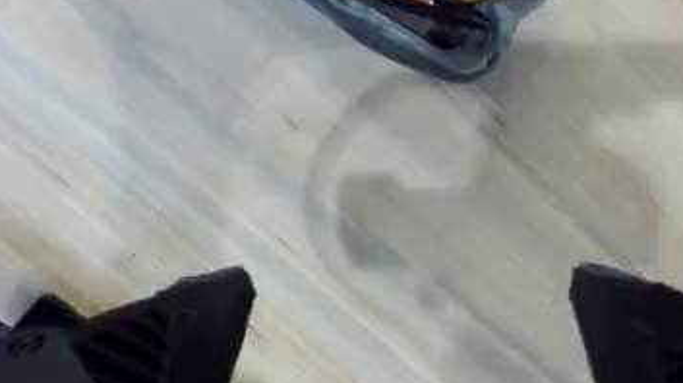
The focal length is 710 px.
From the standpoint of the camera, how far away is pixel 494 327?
0.460 metres

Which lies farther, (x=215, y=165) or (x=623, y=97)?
(x=215, y=165)

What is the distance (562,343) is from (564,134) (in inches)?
5.49

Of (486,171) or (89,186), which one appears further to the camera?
(89,186)

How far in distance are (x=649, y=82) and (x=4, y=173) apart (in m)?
0.410

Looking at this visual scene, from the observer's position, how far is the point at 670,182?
425 millimetres

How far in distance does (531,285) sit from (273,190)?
178mm

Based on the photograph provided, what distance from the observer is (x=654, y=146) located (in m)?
0.422

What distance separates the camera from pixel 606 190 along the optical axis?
1.416 feet

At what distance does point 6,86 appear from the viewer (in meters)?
0.468

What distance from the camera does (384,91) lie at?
0.438 m

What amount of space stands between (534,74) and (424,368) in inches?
8.12

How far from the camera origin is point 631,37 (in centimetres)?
41.1

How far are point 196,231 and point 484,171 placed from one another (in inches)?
7.51

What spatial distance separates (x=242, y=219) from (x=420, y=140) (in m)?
0.126

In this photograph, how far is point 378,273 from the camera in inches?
18.21

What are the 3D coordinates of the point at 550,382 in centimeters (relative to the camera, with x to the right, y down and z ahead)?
(14.1, 12.9, 46.2)

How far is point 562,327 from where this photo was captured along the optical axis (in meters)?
0.453

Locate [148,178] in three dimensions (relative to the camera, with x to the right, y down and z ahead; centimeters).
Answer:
(-12.3, -0.7, 46.9)

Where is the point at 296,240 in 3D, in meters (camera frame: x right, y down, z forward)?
(-0.028, 0.033, 0.465)
